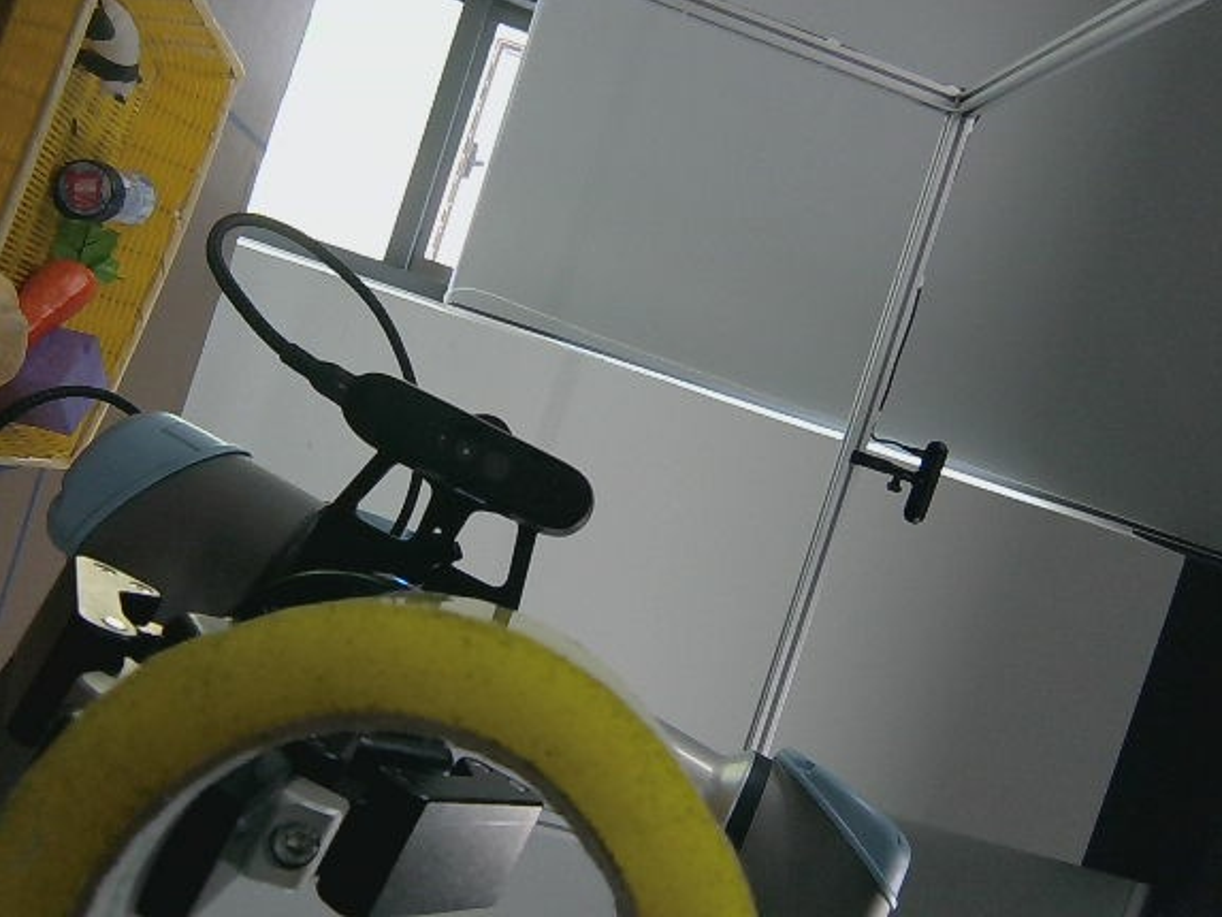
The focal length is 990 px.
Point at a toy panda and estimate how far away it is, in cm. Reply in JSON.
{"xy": [107, 54], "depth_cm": 72.8}
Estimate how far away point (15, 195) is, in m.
0.617
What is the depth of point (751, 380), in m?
2.703
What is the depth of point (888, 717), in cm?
270.0
